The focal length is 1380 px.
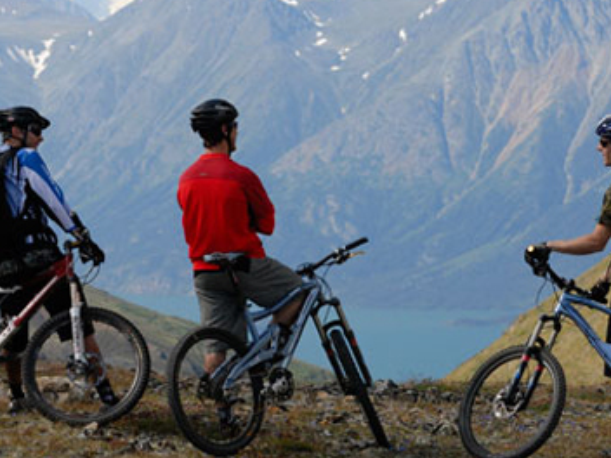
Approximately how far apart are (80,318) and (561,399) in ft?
18.9

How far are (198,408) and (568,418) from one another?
23.6 ft

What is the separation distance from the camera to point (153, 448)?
639 inches

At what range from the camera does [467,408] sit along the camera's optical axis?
49.4 feet

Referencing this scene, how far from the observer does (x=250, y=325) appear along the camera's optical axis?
15.5 m

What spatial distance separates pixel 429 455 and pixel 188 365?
5651 millimetres

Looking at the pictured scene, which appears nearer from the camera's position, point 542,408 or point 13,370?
point 542,408

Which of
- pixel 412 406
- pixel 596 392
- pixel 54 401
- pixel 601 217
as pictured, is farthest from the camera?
pixel 596 392

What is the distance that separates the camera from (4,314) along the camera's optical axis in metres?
17.3

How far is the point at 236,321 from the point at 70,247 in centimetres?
239

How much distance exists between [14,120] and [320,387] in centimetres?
801

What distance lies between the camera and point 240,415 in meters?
15.8

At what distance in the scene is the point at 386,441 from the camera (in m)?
16.9

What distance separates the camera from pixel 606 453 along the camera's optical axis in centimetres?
1600

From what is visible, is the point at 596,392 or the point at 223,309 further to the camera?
the point at 596,392

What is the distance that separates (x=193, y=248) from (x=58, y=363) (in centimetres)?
429

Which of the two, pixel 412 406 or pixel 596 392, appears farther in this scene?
pixel 596 392

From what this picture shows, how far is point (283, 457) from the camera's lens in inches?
639

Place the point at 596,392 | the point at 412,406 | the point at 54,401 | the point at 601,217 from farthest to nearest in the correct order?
the point at 596,392 > the point at 412,406 > the point at 54,401 > the point at 601,217

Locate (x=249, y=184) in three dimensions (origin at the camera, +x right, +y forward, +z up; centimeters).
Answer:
(-63, 1526, 49)

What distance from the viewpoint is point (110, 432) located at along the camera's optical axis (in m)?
16.7

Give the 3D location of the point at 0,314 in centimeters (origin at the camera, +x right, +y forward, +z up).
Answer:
(-381, 1723, -107)

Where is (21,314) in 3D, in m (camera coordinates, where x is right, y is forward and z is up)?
(-3.48, 16.93, -1.05)
